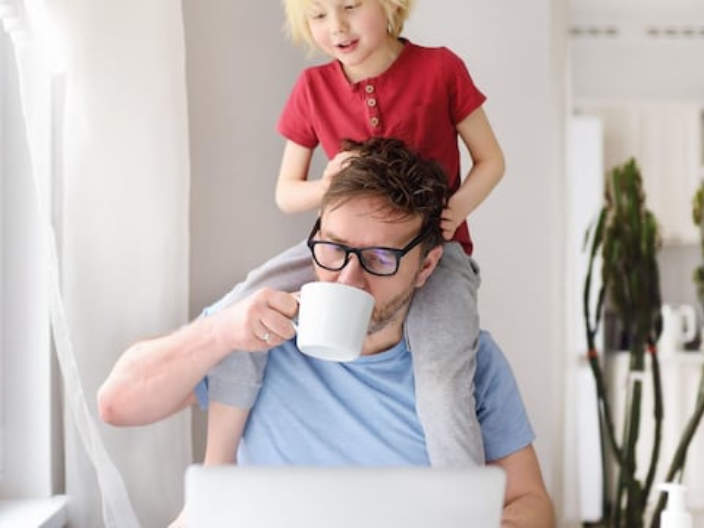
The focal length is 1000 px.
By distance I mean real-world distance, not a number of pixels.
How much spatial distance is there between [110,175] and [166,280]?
19cm

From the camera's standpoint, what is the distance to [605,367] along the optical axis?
4323mm

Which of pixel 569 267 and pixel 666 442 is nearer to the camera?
pixel 569 267

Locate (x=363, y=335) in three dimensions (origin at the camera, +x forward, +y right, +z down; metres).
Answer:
(1.22, 0.01, 0.09)

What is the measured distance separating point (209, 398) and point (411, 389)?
0.31 meters

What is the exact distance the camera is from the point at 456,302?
1490 millimetres

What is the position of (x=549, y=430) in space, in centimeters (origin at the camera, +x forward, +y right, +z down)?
(166, 33, 28)

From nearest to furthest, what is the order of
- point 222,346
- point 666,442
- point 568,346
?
point 222,346, point 568,346, point 666,442

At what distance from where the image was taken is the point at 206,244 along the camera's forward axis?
1.66 m

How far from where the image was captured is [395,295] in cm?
145

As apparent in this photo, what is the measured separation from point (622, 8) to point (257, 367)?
151 inches

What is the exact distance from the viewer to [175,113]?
5.21 feet

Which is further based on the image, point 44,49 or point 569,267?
point 569,267

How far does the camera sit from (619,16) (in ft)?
15.9

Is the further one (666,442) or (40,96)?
(666,442)

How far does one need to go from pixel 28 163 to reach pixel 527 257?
831 millimetres

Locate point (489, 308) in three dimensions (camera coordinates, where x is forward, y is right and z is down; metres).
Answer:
(1.64, 0.23, 0.07)

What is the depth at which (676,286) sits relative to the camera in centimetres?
487

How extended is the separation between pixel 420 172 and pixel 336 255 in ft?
0.61

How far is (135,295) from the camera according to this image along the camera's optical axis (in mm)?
1546

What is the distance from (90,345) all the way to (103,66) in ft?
1.38

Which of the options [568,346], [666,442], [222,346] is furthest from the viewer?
[666,442]

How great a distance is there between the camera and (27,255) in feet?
5.31
